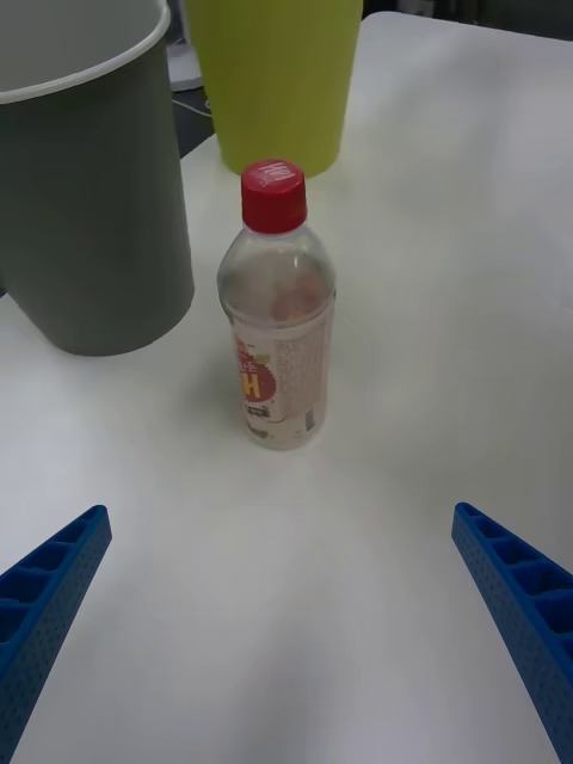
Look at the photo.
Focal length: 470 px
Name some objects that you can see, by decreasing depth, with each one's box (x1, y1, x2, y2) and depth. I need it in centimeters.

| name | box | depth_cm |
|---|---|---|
| gray bucket | [0, 0, 193, 355] | 33.1 |
| plastic bottle | [217, 160, 335, 449] | 24.0 |

